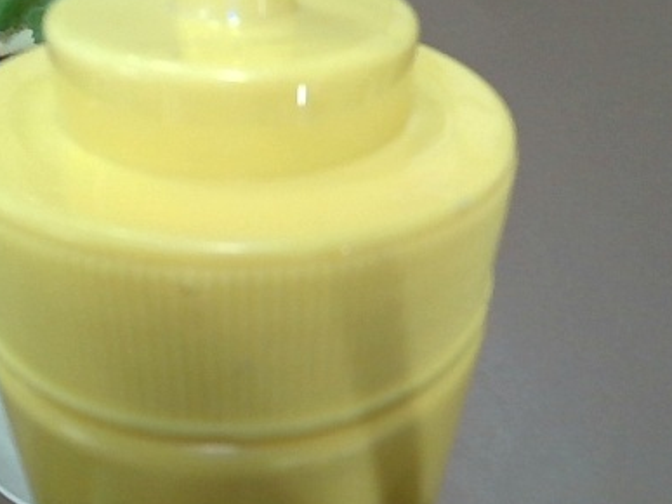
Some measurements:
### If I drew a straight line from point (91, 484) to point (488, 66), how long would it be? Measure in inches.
15.1 in

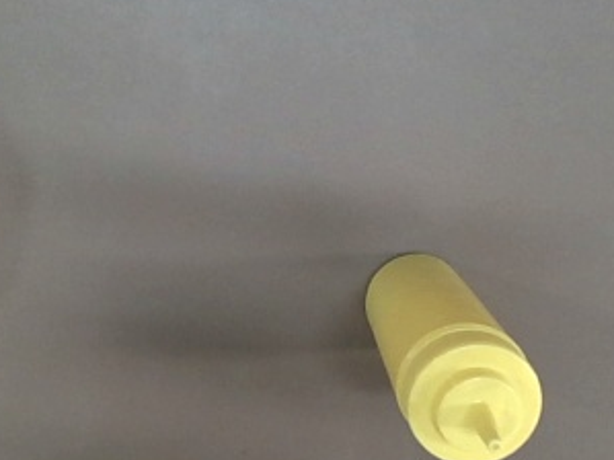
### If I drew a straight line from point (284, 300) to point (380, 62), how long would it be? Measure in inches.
6.3 in

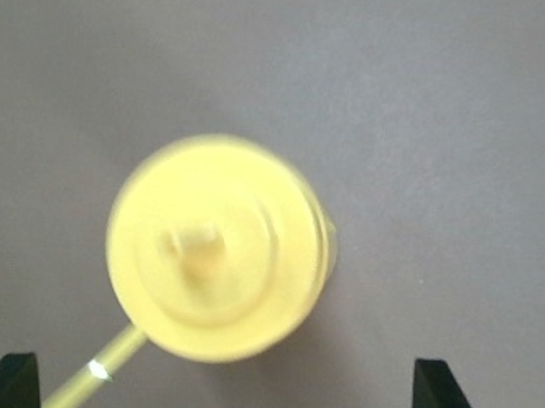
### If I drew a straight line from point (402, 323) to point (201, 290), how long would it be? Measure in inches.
7.3 in

